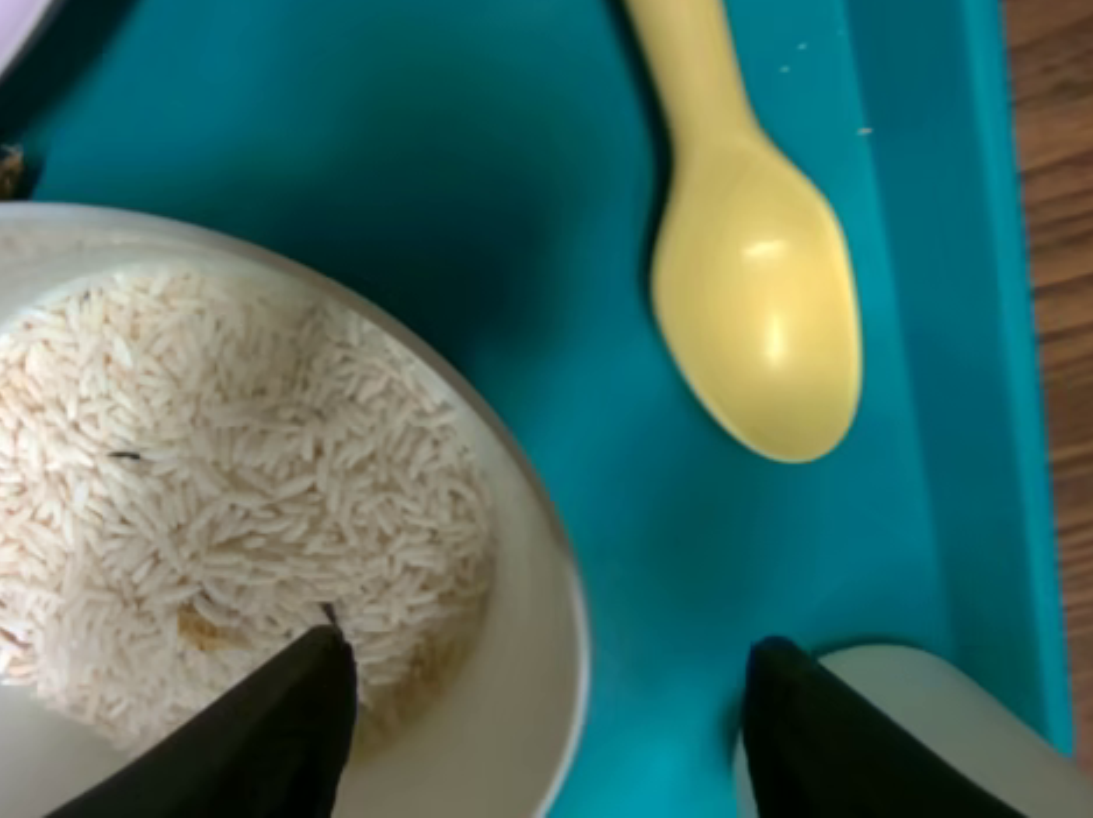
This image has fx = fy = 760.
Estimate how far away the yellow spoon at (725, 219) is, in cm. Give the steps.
Real size ≈ 2.8 cm
Endpoints: (660, 226), (831, 208)
Size in pixels = √((831 − 660)² + (226 − 208)²) = 172 px
Distance = focal length × real size ÷ size in pixels = 760 × 2.8 ÷ 172 = 12.4 cm
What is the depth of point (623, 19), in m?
0.117
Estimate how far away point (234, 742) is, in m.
0.064
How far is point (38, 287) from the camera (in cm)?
10.9
